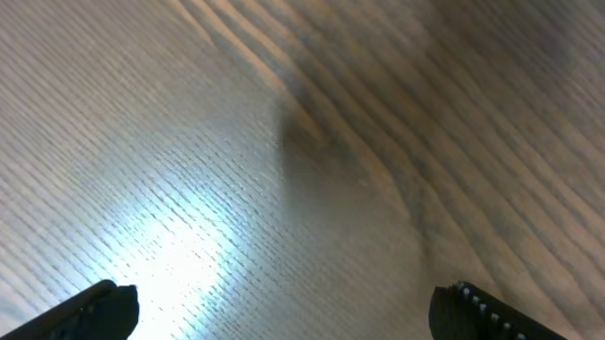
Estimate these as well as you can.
Could you estimate how far pixel [408, 338] is from the camera? [meters] Number only.
0.206
Say the depth of pixel [561, 263]. [meters] Number only.
0.204
Does pixel [47, 232] fall at a range of less than 0.1 m from the camera? Return a boolean.
false
